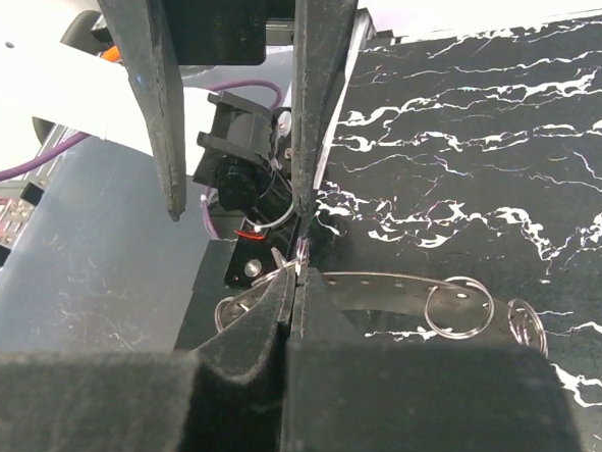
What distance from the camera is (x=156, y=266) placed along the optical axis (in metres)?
0.549

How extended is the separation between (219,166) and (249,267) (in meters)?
0.128

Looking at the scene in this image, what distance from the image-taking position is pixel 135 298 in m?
0.537

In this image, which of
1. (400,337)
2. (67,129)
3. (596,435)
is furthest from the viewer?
(67,129)

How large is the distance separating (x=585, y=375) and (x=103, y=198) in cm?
62.8

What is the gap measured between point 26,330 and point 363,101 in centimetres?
52.7

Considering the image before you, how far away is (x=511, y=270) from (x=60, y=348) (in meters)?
0.521

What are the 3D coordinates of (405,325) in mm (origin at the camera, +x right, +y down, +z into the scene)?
(93, 88, 385)

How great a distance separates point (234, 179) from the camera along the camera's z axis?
0.403 meters

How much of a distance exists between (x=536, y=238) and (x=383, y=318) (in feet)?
0.494

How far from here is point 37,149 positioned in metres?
0.862

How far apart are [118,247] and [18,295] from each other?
0.176m

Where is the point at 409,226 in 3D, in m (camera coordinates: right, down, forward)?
(0.107, 0.000, 0.430)

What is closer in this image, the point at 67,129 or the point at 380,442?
the point at 380,442

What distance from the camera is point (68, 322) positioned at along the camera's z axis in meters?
0.565

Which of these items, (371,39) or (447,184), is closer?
(447,184)

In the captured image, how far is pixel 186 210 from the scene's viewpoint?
574 millimetres

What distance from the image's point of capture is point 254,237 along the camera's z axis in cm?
49.5

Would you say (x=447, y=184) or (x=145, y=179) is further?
(x=145, y=179)

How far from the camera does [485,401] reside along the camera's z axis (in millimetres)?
30

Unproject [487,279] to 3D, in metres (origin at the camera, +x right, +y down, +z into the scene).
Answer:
(0.161, 0.046, 0.374)

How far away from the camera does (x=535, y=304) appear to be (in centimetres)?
34.8

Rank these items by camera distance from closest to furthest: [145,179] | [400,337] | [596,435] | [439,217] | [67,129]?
1. [596,435]
2. [400,337]
3. [439,217]
4. [145,179]
5. [67,129]
